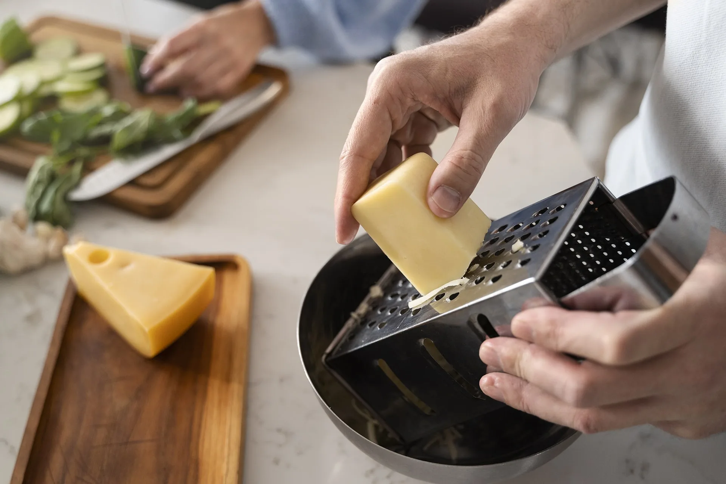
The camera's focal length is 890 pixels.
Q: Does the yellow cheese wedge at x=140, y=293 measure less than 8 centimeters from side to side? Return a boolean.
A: True
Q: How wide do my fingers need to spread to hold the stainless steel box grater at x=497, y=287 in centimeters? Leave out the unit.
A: 8.8
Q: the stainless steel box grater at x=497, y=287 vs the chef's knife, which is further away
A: chef's knife
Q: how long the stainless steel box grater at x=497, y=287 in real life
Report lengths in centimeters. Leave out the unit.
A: 21.1
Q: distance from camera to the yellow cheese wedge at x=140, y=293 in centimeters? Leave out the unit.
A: 59.3
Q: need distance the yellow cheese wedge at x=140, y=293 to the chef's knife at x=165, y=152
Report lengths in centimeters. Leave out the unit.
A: 18.6
